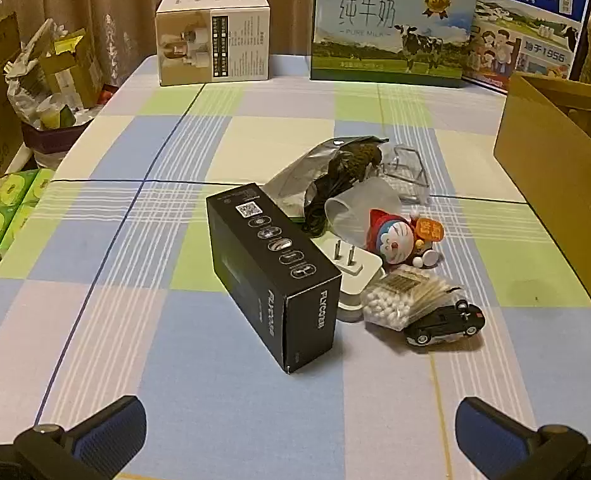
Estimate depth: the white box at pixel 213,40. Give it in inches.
27.6

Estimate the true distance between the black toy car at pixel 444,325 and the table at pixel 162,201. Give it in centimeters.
31.7

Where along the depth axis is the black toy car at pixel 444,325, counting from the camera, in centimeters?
34.8

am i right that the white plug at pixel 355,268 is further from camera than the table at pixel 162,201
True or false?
false

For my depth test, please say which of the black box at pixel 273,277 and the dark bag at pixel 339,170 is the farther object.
dark bag

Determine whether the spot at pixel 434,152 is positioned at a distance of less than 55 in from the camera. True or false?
true

